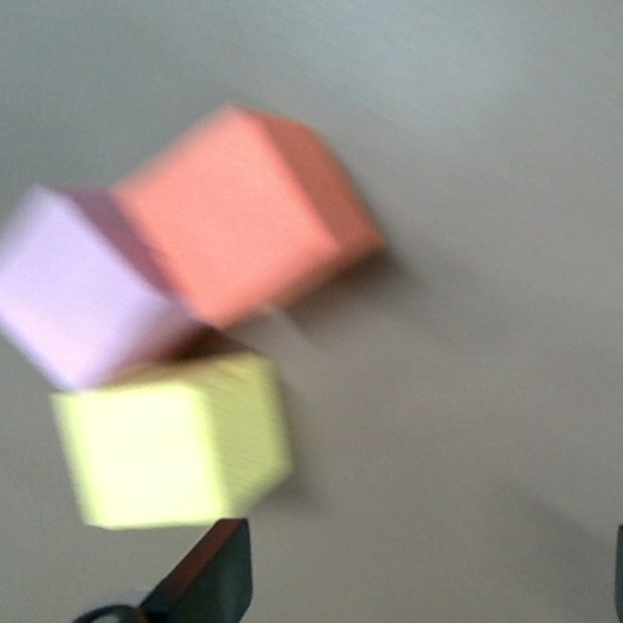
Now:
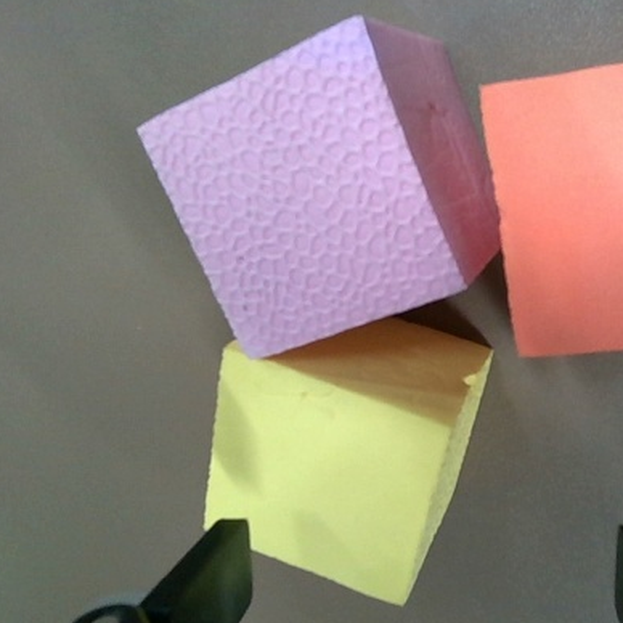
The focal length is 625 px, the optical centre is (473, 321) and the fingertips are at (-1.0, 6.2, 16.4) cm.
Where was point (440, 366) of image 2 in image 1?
[212, 366]
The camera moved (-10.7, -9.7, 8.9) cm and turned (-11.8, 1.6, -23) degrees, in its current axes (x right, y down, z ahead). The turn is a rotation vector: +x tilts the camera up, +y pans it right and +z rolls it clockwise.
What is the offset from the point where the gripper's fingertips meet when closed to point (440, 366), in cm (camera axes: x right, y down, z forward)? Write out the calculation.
Match in image 1: (212, 366)
Lens distortion: small
Without the rotation = (212, 366) rotated by (11.8, -1.6, 23) degrees = (215, 126)
Parallax in y = 126 − 366 = -240 px
Pixels from centre = 126 − 321 = -195 px
Depth = (focal length × move down − pixels from centre × move ahead) / parallax = (625 × (-9.7) − (-195) × 8.9) / (-240) = (-6062.5 − (-1735.5)) / (-240) = -4327 / (-240) = 18.0 cm
Right of the camera = (x − centre x) × depth / focal length = (440 − 473) × 18.0 / 625 = -1.0 cm
Down from the camera = (y − centre y) × depth / focal length = (366 − 321) × 18.0 / 625 = 1.3 cm
From the fingertips = (right, down, depth) − fingertips = (-1.0, 1.3, 18.0) − (-1.0, 6.2, 16.4) = (0.0, -4.9, 1.6) cm
Between the fingers? no
